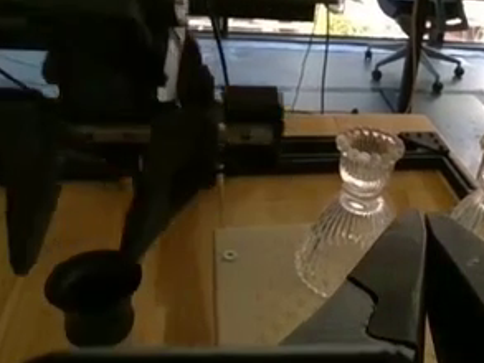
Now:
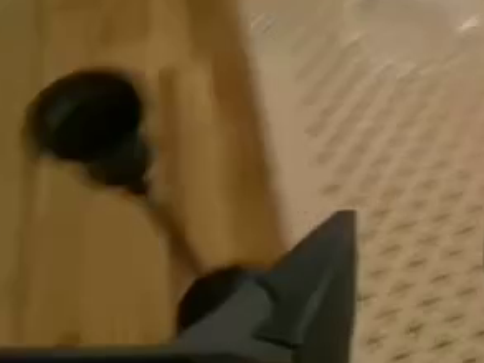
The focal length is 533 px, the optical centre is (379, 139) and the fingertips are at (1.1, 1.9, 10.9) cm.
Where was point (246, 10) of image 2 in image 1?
[218, 244]
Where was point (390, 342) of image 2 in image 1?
out of view
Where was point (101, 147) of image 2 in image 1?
[95, 308]
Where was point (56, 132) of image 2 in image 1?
[66, 290]
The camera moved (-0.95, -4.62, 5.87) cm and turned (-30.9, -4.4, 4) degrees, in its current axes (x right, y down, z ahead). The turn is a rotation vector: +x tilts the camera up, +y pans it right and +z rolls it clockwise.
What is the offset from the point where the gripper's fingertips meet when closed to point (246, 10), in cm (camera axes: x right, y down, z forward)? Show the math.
Same point in image 1: (218, 244)
Lens distortion: small
Without the rotation = (218, 244) rotated by (30.9, 4.4, -4) degrees = (255, -41)
Disparity in y = -41 - 10 = -51 px
Pixels from centre = -41 - 139 = -180 px
Depth = (focal length * move down - pixels from centre * move ahead) / disparity = (533 * (-4.62) - (-180) * 5.87) / (-51) = (-2462.46 - (-1056.6)) / (-51) = -1405.86 / (-51) = 27.6 cm
Right of the camera = (x - centre x) * depth / focal length = (246 - 379) * 27.6 / 533 = -6.9 cm
Down from the camera = (y - centre y) * depth / focal length = (10 - 139) * 27.6 / 533 = -6.7 cm
Offset = (right, down, depth) - fingertips = (-6.9, -6.7, 27.6) - (1.1, 1.9, 10.9) = (-8.0, -8.6, 16.7) cm
Is that point where the fingertips would close? no
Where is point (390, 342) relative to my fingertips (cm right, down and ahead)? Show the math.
Same point in image 1: out of view, so can't triangulate
Depth ≈ 19.3 cm
Right of the camera = (x - centre x) * depth / focal length = (390 - 379) * 19.3 / 533 = 0.4 cm
Down from the camera = (y - centre y) * depth / focal length = (342 - 139) * 19.3 / 533 = 7.4 cm
Offset = (right, down, depth) - fingertips = (0.4, 7.4, 19.3) - (1.1, 1.9, 10.9) = (-0.7, 5.5, 8.4) cm
Is that point where the fingertips would close? no
